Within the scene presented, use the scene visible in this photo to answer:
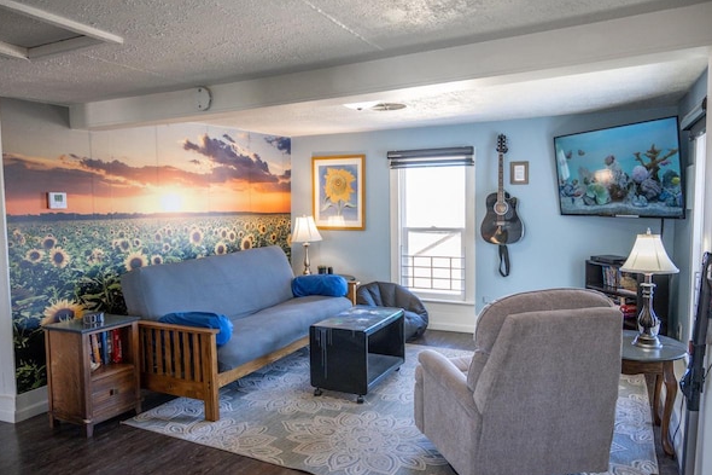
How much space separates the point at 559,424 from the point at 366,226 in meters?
3.80

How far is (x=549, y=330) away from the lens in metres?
2.09

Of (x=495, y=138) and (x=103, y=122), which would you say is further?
(x=495, y=138)

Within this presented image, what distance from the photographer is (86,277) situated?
381 centimetres

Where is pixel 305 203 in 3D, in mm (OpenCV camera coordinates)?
(-618, -418, 6176)

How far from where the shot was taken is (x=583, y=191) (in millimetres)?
4600

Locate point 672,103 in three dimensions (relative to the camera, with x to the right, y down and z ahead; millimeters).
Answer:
(2735, -1156, 4295)

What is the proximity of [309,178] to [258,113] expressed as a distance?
9.32 feet

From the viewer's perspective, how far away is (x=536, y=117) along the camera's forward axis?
4.91 meters

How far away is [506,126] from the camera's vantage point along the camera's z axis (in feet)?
16.7

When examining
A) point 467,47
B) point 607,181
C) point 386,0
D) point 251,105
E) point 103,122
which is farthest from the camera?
point 607,181

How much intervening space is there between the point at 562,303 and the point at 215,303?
283 cm

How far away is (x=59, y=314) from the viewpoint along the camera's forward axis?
12.0 feet

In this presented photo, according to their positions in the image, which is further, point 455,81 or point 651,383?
point 651,383

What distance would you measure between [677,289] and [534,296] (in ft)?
8.57

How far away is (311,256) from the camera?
20.5ft

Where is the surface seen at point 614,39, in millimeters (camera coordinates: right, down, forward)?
(1121, -857, 2152)

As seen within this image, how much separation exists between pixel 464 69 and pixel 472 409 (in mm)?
1618

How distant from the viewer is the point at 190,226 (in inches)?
186

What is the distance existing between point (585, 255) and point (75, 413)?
446 cm

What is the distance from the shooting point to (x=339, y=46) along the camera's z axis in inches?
96.1

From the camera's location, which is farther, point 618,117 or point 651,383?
point 618,117

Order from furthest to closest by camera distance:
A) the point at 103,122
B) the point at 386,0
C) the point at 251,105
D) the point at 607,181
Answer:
the point at 607,181 > the point at 103,122 > the point at 251,105 > the point at 386,0
